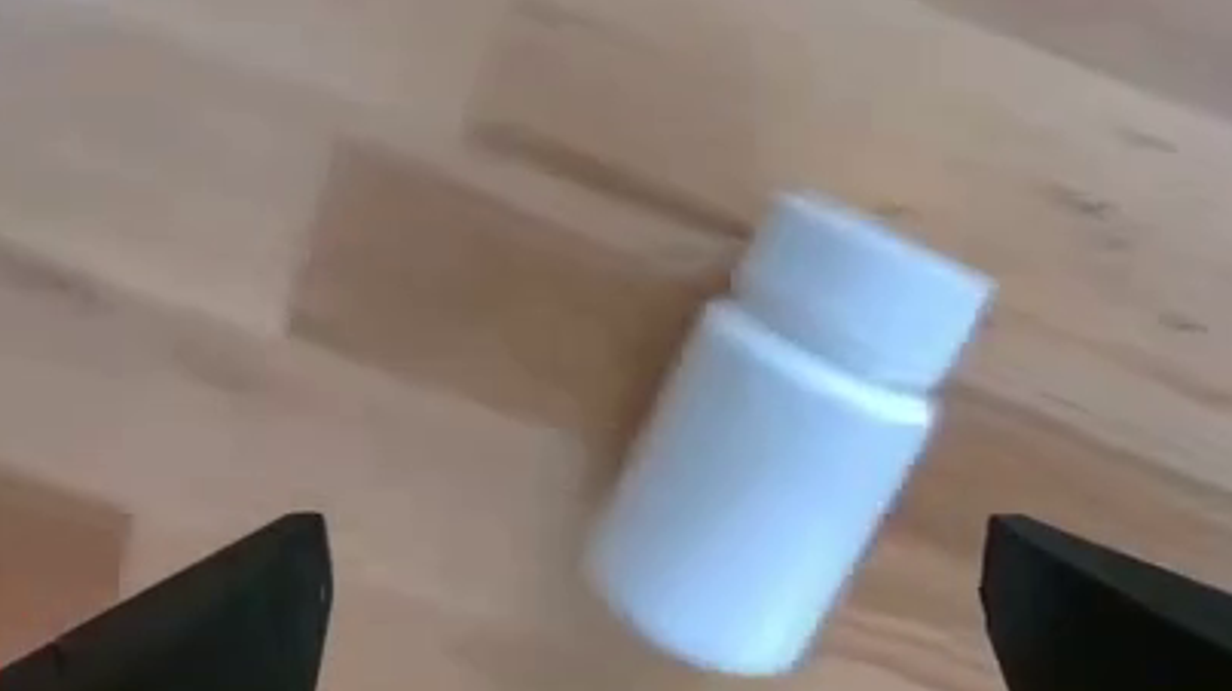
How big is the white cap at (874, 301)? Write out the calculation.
True span: about 3.4 cm
Edges: (755, 240), (962, 347)
Span in pixels = sqrt((962 - 755)^2 + (347 - 240)^2) = 233 px
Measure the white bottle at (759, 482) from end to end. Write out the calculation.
True span: about 7.1 cm
Edges: (672, 653), (888, 231)
Span in pixels = sqrt((888 - 672)^2 + (653 - 231)^2) = 474 px
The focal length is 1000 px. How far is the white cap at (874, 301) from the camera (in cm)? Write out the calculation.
Distance = focal length * true span / span in pixels = 1000 * 3.4 / 233 = 14.6 cm
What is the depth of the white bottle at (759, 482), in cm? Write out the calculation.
Distance = focal length * true span / span in pixels = 1000 * 7.1 / 474 = 15.0 cm
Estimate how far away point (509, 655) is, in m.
0.202
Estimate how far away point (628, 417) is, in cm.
18.5
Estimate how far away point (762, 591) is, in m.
0.150
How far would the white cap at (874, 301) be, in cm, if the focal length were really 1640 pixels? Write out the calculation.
Distance = focal length * true span / span in pixels = 1640 * 3.4 / 233 = 23.9 cm
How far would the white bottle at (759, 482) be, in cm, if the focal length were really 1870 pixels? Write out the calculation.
Distance = focal length * true span / span in pixels = 1870 * 7.1 / 474 = 28.0 cm
